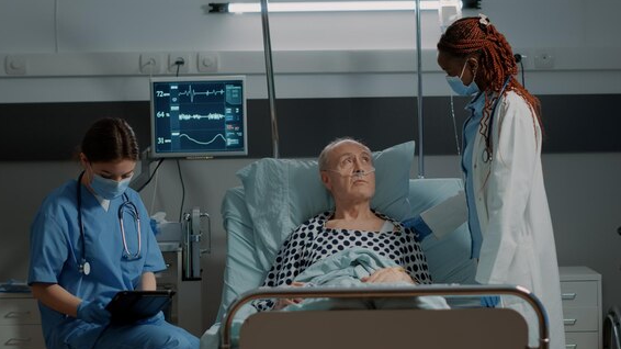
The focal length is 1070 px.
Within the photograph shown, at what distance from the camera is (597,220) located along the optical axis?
16.9 feet

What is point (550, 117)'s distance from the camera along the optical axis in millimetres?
5080

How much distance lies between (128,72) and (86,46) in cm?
24

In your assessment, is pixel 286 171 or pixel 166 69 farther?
pixel 166 69

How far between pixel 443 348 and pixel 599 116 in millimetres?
2867

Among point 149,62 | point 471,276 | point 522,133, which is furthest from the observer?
point 149,62

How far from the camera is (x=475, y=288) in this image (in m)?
2.51

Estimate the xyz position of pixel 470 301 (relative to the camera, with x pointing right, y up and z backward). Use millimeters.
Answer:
(531, -422, -3564)

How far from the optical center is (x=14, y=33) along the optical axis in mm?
4960

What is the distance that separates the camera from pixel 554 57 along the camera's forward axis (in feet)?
16.5

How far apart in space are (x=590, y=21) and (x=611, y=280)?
1.25m

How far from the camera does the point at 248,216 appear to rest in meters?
4.00

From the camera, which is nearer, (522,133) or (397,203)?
(522,133)

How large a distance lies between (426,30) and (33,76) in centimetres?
184

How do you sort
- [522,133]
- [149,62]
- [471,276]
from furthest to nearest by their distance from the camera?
[149,62], [471,276], [522,133]

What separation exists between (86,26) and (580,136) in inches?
94.1

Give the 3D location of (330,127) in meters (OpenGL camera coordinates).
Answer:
(0.10, 0.22, -5.03)

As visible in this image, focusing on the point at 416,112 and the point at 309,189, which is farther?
the point at 416,112

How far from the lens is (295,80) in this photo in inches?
198

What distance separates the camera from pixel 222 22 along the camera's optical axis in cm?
499

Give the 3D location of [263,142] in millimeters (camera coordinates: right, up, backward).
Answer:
(-219, 152, -5032)

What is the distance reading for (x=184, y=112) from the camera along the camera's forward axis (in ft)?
15.2

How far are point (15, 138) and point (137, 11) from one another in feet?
2.69
